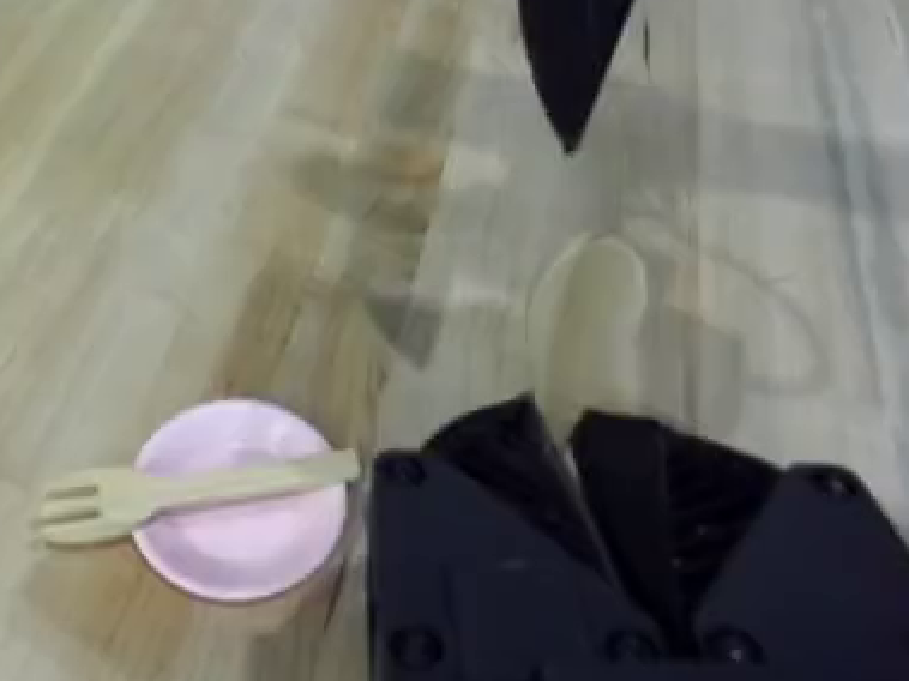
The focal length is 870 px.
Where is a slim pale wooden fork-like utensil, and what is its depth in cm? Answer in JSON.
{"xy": [104, 504], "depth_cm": 30.1}
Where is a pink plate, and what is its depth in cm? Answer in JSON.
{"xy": [236, 552], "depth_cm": 31.2}
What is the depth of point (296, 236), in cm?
40.9
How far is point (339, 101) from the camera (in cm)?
46.8
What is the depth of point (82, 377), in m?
0.35
